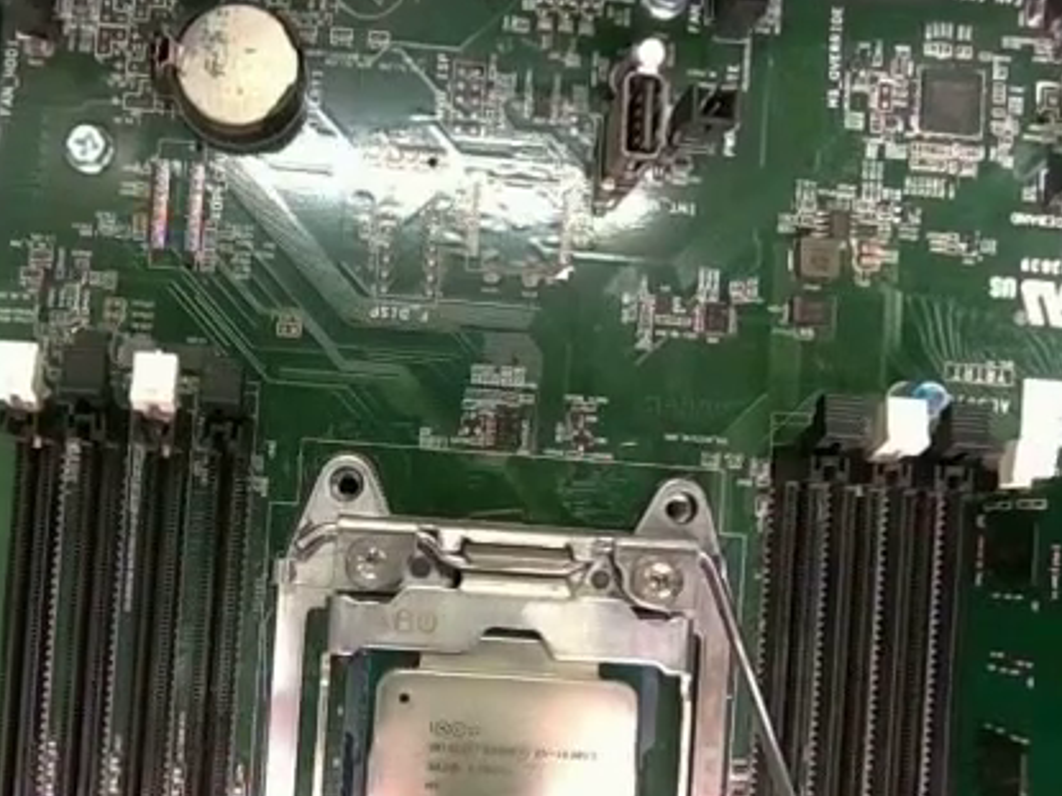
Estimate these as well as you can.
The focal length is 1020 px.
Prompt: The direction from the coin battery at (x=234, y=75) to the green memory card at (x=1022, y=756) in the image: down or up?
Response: down

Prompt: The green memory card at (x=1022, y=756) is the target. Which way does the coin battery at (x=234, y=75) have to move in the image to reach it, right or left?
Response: right

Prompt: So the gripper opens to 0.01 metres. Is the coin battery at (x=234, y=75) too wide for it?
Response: yes

